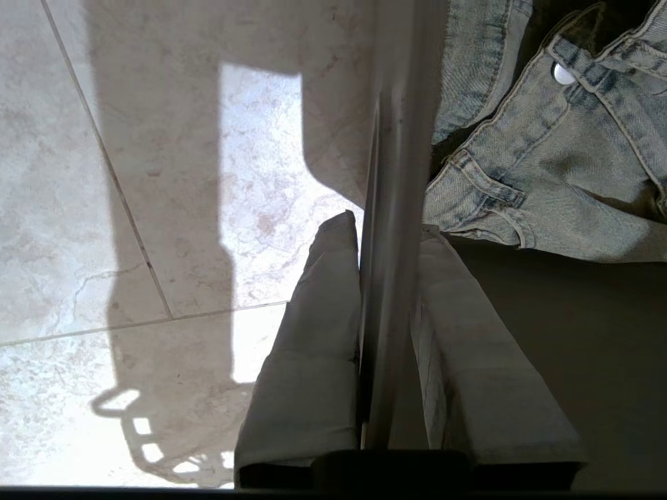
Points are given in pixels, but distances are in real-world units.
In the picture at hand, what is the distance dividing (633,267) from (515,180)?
11.0cm

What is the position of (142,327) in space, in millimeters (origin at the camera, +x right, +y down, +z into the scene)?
(-191, 77, 450)

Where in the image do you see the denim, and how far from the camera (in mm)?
(591,159), 251 mm

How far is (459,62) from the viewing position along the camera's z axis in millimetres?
237

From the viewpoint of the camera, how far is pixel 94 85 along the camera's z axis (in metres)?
0.346

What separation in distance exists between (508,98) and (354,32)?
147 mm

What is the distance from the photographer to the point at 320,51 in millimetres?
339

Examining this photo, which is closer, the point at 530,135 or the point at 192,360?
the point at 530,135

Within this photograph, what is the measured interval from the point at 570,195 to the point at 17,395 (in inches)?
22.33

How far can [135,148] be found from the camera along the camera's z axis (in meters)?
0.368

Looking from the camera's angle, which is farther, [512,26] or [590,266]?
[590,266]

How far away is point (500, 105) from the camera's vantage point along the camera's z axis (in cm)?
23.9

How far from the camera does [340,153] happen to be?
373 mm

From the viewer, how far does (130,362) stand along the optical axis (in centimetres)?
47.0

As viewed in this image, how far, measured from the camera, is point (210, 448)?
1.752 ft

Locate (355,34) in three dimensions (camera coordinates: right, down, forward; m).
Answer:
(0.016, -0.160, 0.334)

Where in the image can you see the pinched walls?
[400, 139]

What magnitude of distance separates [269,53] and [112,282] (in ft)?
0.831

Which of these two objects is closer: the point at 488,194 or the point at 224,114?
the point at 488,194
